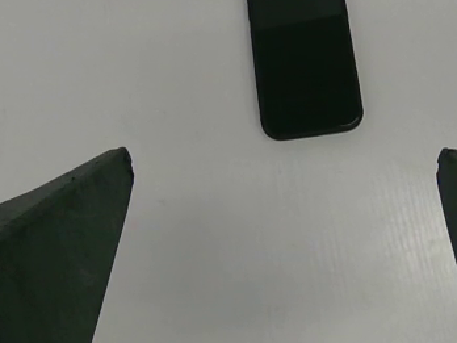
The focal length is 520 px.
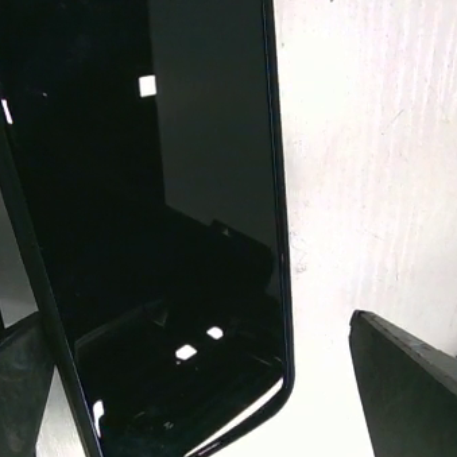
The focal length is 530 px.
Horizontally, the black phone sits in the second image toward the left.
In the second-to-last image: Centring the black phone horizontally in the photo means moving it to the left.
